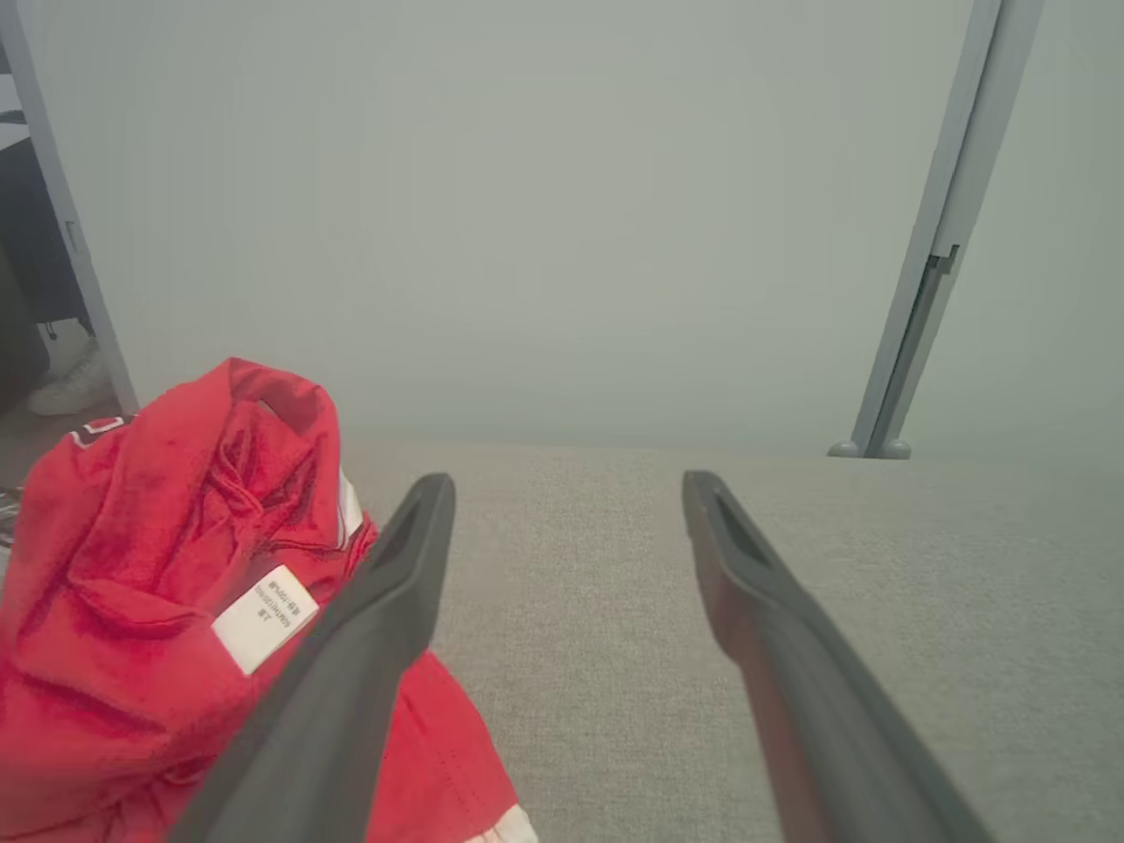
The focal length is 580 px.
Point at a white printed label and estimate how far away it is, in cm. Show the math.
Pixel: (274, 607)
Edge pixels: (228, 650), (301, 585)
Span in pixels = sqrt((301 - 228)^2 + (650 - 585)^2) = 98 px
Actual span: about 3.2 cm
Distance = focal length * actual span / span in pixels = 580 * 3.2 / 98 = 18.9 cm
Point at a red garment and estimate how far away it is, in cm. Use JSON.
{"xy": [49, 741], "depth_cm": 18.3}
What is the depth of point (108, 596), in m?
0.21
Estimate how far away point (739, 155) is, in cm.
61.1
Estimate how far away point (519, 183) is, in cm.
62.2
